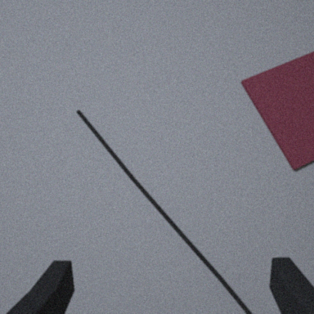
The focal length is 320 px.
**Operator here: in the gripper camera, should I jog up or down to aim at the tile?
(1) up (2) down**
1

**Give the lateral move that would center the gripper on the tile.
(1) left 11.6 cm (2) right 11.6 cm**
2

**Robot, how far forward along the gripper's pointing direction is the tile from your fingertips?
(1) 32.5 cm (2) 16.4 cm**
2

